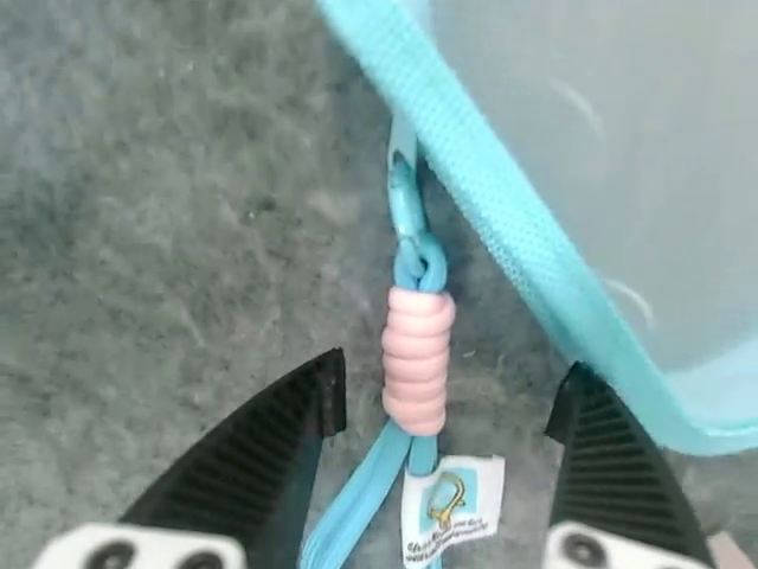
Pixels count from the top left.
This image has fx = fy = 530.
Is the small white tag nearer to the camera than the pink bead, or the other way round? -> the pink bead
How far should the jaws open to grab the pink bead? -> ~15 mm
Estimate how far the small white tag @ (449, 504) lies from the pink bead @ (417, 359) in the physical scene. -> ~53 mm
